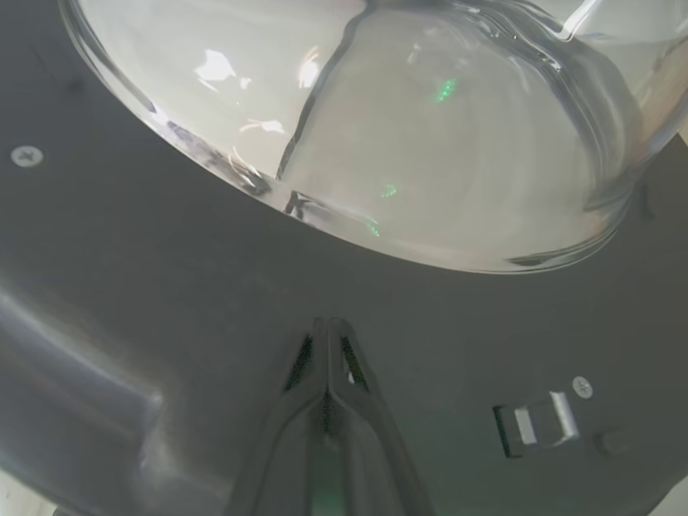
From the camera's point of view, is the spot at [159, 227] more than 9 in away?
No
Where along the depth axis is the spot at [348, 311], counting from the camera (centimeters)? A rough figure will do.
About 12 cm
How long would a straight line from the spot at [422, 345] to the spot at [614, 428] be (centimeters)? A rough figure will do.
About 7 cm
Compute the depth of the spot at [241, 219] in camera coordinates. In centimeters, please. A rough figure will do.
About 12 cm
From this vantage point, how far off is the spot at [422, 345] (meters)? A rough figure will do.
About 0.12 m
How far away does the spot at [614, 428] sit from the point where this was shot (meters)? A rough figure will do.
About 0.13 m
